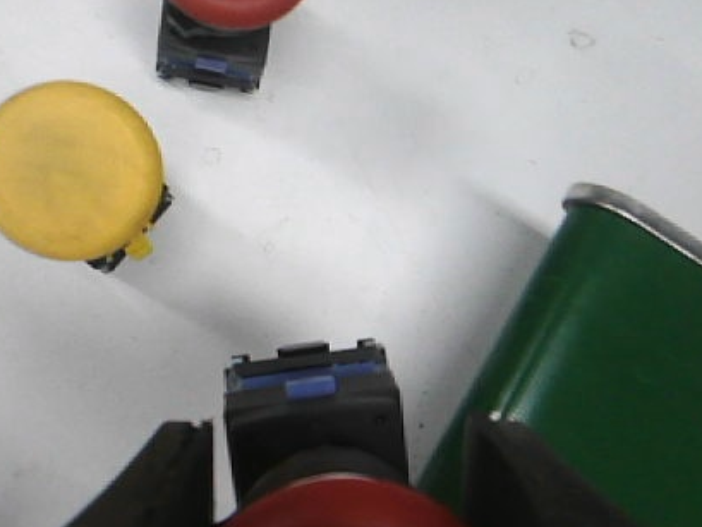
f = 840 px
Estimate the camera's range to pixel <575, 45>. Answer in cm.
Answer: Approx. 28.4 cm
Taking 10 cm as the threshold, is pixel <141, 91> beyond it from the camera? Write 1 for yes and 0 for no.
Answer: 1
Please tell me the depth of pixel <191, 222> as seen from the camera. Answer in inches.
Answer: Approx. 10.1 in
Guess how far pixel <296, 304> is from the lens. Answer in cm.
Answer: Approx. 26.3 cm
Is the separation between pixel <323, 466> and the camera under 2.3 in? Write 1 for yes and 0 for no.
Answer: 0
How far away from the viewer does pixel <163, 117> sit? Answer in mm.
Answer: Approx. 256 mm
